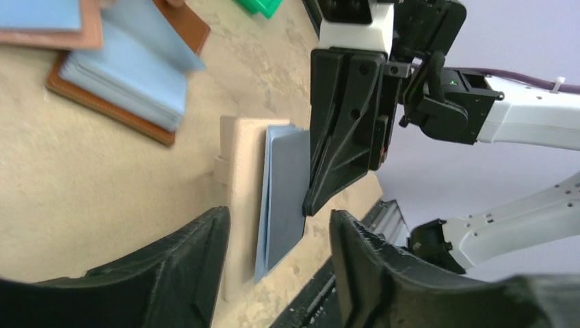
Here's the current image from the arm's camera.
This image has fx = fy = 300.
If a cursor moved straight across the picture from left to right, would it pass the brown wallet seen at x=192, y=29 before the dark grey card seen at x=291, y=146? yes
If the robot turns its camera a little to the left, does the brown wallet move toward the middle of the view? yes
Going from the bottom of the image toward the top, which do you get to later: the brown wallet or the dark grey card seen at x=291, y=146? the brown wallet
